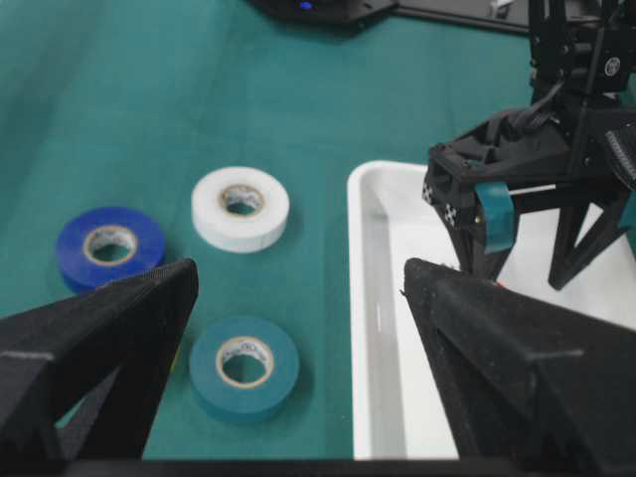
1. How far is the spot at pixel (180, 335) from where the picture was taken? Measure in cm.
14.2
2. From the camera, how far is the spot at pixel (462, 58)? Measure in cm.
69.9
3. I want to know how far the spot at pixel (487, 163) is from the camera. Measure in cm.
35.4
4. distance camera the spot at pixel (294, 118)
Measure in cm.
59.2
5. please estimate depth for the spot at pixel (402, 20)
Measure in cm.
73.0
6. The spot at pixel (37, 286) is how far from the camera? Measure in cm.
43.9
